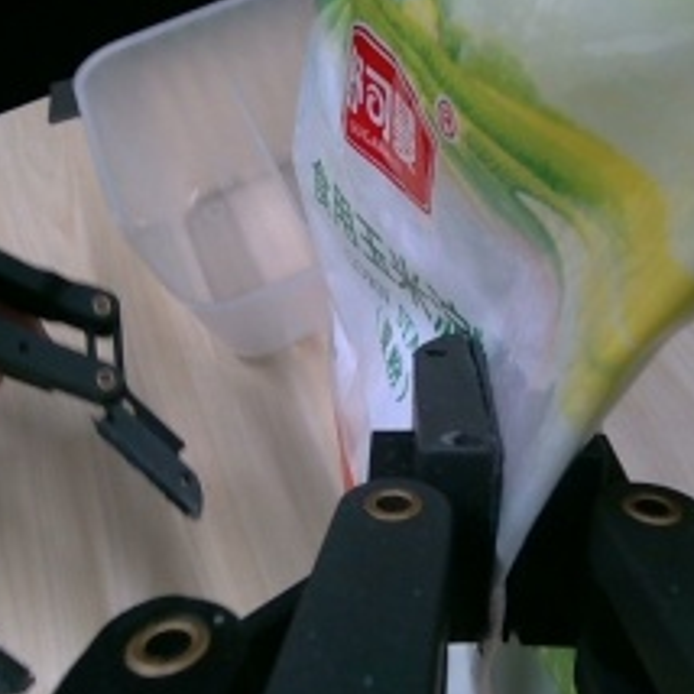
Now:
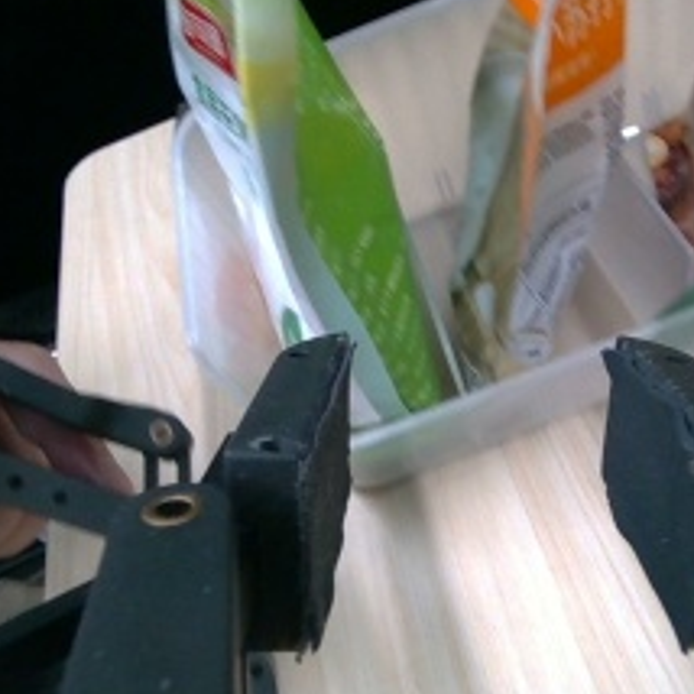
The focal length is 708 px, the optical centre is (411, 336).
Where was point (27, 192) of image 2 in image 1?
out of view
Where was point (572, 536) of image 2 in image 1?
hidden
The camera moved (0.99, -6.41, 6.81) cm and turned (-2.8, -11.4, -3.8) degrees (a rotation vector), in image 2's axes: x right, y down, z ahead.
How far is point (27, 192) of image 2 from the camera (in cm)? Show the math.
Same point in image 1: out of view, so can't triangulate
Estimated depth ~ 96.6 cm
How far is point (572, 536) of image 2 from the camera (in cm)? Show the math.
Same point in image 1: hidden, so can't triangulate
Estimated depth ~ 23.7 cm
